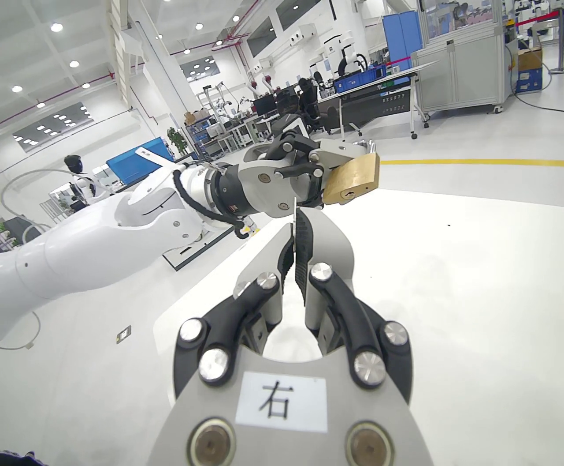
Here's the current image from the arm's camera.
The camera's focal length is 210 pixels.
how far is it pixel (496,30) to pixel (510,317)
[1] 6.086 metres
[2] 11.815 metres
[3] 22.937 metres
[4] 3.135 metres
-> [4]
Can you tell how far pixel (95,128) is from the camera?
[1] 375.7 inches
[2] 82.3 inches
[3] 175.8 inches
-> [3]
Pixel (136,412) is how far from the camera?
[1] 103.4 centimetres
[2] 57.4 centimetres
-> [1]
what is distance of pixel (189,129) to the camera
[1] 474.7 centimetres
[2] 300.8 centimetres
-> [1]
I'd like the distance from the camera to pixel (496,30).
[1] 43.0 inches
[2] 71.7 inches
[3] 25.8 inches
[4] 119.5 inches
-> [2]
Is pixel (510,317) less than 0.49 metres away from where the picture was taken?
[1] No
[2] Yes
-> [2]
